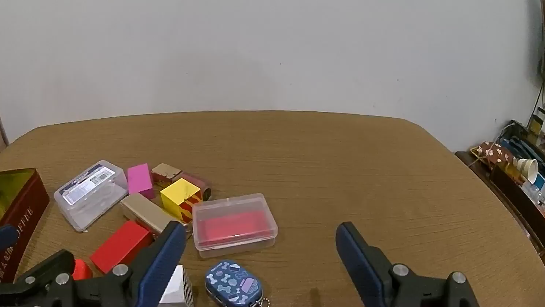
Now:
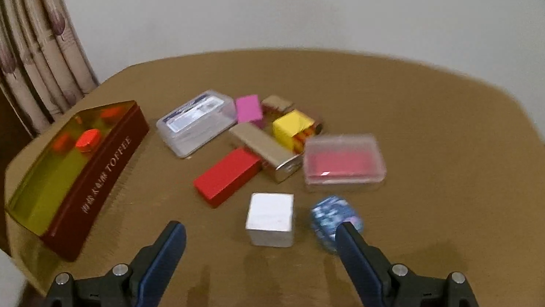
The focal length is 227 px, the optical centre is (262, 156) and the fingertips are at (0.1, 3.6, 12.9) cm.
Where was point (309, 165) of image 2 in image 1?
[198, 232]
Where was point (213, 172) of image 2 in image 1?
[108, 245]
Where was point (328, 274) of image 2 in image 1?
out of view
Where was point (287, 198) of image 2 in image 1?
[178, 268]
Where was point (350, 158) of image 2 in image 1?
[239, 220]
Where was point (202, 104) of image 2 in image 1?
[95, 175]
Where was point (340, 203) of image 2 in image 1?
[234, 266]
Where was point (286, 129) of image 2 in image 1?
[171, 198]
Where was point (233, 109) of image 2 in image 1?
[124, 179]
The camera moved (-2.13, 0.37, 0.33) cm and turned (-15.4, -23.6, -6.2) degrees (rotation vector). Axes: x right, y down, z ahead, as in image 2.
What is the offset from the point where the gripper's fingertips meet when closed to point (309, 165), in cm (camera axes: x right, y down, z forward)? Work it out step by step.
Same point in image 1: (198, 232)
Lens distortion: too large to triangulate
Depth by eye ~ 20.8 cm
Right of the camera = (x - centre x) * depth / focal length = (309 - 262) * 20.8 / 227 = 4.3 cm
Down from the camera = (y - centre y) * depth / focal length = (165 - 156) * 20.8 / 227 = 0.8 cm
Offset = (right, down, depth) - fingertips = (4.3, 0.8, 20.8) - (0.1, 3.6, 12.9) = (4.2, -2.8, 7.9) cm
Would the fingertips close on that exact spot? no
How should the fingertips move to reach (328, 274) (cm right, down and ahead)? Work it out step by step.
Same point in image 1: out of view, so can't triangulate
Depth by eye ~ 14.3 cm
Right of the camera ~ 4.8 cm
Down from the camera ~ 8.5 cm
Offset = (right, down, depth) - fingertips = (4.8, 8.5, 14.3) - (0.1, 3.6, 12.9) = (4.7, 4.9, 1.4) cm
Would the fingertips close on that exact spot? no
